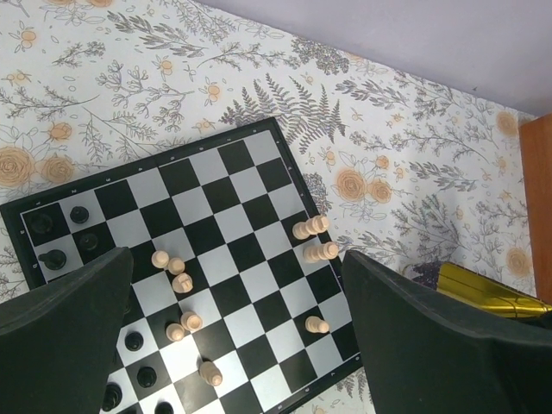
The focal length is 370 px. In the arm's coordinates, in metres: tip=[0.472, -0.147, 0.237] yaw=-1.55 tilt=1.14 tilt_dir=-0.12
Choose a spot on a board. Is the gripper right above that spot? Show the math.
Board: at (208, 202)
Where the gripper would land: (179, 281)
Offset right in the image ≈ 0.028 m
Offset up in the image ≈ 0.079 m
Image right, in the arm's axes = (cos(yaw), sin(yaw)) = (cos(-1.55), sin(-1.55)) = (0.021, -1.000)
Image up, in the arm's axes = (-sin(yaw), cos(yaw)) = (1.000, 0.021)
Move = offset right × image right + offset up × image up = 0.028 × (0.021, -1.000) + 0.079 × (1.000, 0.021) = (0.080, -0.026) m
New position = tip + move = (0.472, -0.147) + (0.080, -0.026) = (0.552, -0.173) m
Distance to move = √(0.080² + (-0.026)²) = 0.084 m
Lined up (within 0.02 m)? 0.084 ≥ 0.02, so no
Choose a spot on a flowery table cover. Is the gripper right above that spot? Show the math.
Flowery table cover: at (37, 92)
Where the gripper would land: (179, 281)
Offset right in the image ≈ -0.142 m
Offset up in the image ≈ 0.182 m
Image right, in the arm's axes = (cos(yaw), sin(yaw)) = (cos(-1.55), sin(-1.55)) = (0.021, -1.000)
Image up, in the arm's axes = (-sin(yaw), cos(yaw)) = (1.000, 0.021)
Move = offset right × image right + offset up × image up = -0.142 × (0.021, -1.000) + 0.182 × (1.000, 0.021) = (0.179, 0.146) m
New position = tip + move = (0.472, -0.147) + (0.179, 0.146) = (0.651, -0.001) m
Distance to move = √(0.179² + 0.146²) = 0.231 m
Lined up (within 0.02 m)? 0.231 ≥ 0.02, so no
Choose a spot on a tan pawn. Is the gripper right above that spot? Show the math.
Tan pawn: at (210, 373)
Where the gripper would land: (179, 281)
Offset right in the image ≈ 0.028 m
Offset up in the image ≈ -0.076 m
Image right, in the arm's axes = (cos(yaw), sin(yaw)) = (cos(-1.55), sin(-1.55)) = (0.021, -1.000)
Image up, in the arm's axes = (-sin(yaw), cos(yaw)) = (1.000, 0.021)
Move = offset right × image right + offset up × image up = 0.028 × (0.021, -1.000) + (-0.076) × (1.000, 0.021) = (-0.075, -0.030) m
New position = tip + move = (0.472, -0.147) + (-0.075, -0.030) = (0.397, -0.177) m
Distance to move = √((-0.075)² + (-0.030)²) = 0.081 m
Lined up (within 0.02 m)? 0.081 ≥ 0.02, so no
